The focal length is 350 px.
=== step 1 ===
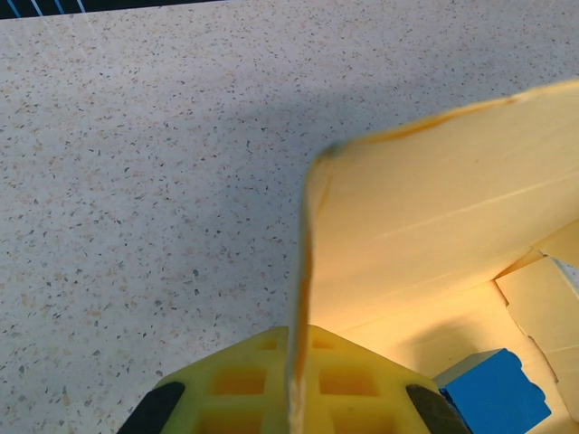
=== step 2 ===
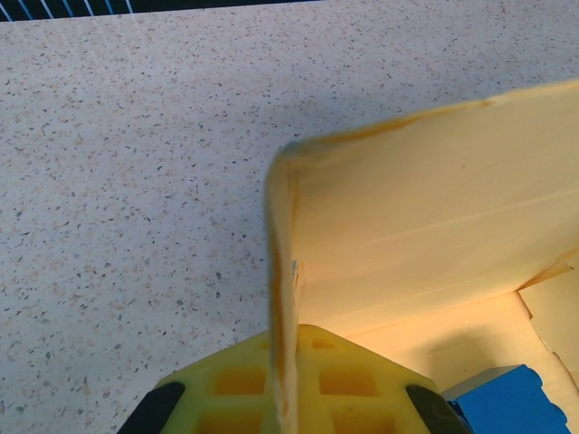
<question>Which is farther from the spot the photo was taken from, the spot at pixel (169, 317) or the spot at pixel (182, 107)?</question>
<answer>I think the spot at pixel (182, 107).</answer>
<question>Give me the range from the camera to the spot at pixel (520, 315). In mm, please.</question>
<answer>About 201 mm.</answer>
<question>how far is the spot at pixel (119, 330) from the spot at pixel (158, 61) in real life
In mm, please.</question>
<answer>Best guess: 223 mm.</answer>
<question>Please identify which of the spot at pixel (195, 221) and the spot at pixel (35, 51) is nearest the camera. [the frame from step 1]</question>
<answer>The spot at pixel (195, 221).</answer>
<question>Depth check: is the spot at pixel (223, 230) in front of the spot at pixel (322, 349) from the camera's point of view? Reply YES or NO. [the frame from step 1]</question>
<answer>NO</answer>
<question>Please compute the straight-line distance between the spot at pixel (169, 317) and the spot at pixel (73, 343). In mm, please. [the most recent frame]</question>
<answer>They're about 52 mm apart.</answer>
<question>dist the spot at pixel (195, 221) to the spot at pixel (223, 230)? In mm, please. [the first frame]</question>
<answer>Looks like 19 mm.</answer>
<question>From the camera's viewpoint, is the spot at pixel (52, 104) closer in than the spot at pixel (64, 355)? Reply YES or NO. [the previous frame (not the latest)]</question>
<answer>NO</answer>
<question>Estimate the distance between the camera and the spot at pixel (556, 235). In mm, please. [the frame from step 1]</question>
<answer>About 170 mm from the camera.</answer>
